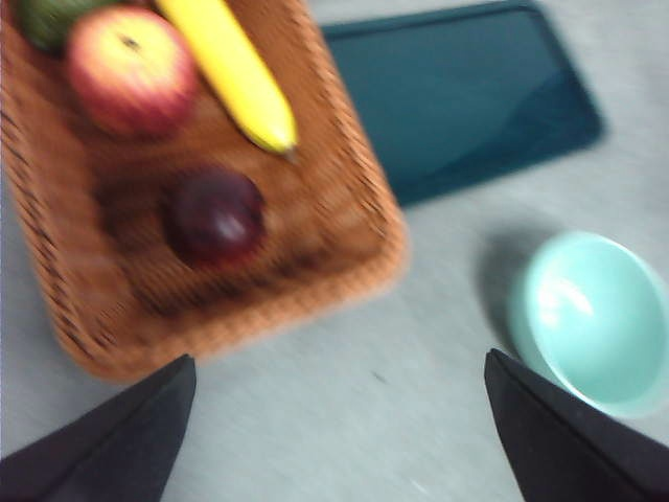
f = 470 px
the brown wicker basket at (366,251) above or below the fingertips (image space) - above
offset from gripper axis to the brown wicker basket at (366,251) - right by 1.4 centimetres and down by 3.3 centimetres
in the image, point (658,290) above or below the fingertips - above
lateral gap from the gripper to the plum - left by 6.9 centimetres
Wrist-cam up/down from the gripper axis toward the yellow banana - up
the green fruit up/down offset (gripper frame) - up by 10.3 centimetres
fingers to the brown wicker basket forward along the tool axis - 17.4 centimetres
